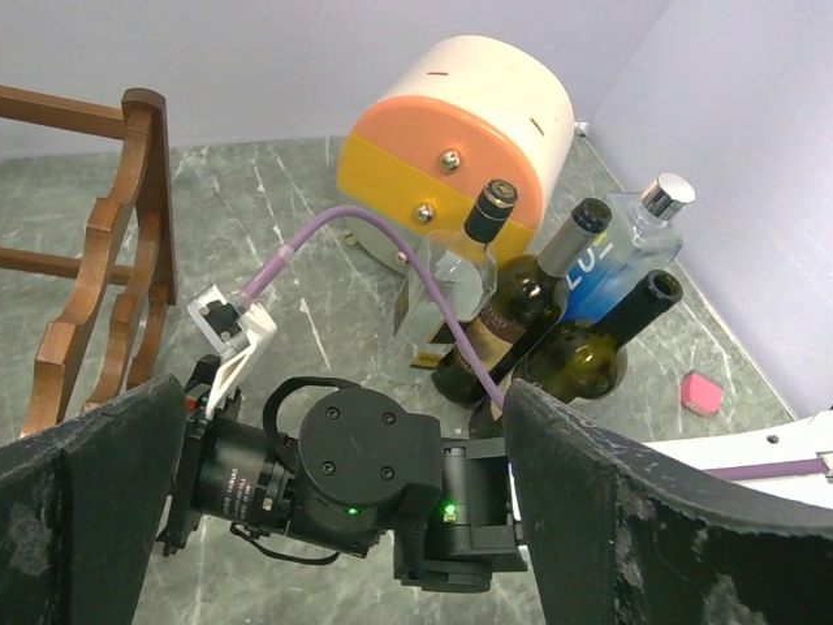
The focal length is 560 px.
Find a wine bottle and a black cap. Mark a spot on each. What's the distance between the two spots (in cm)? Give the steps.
Wine bottle: at (575, 363), depth: about 44.7 cm
Black cap: at (495, 202), depth: about 43.5 cm
Difference across the image: about 14.3 cm
Depth difference = 44.7 - 43.5 = 1.2 cm
Straight-line distance = sqrt(difference across the image^2 + depth difference^2) = sqrt(14.3^2 + 1.2^2) = 14.4 cm
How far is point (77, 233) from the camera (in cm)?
65.2
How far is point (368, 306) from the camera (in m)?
0.693
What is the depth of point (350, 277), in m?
0.712
